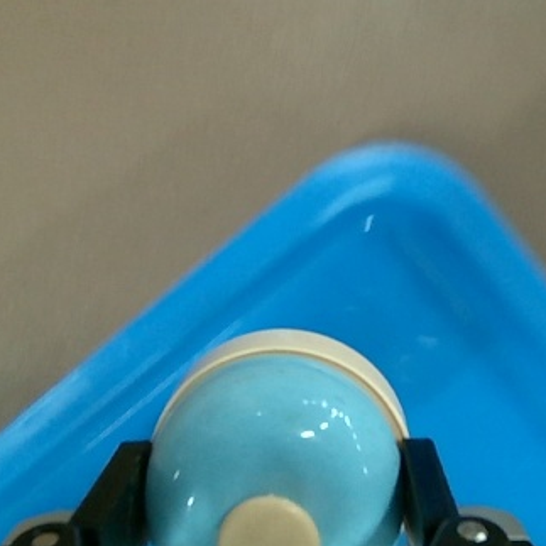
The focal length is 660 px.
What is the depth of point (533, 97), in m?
0.231
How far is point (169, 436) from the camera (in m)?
0.135
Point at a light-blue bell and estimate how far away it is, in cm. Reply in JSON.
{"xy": [279, 450], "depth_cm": 12.7}
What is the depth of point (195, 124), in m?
0.224
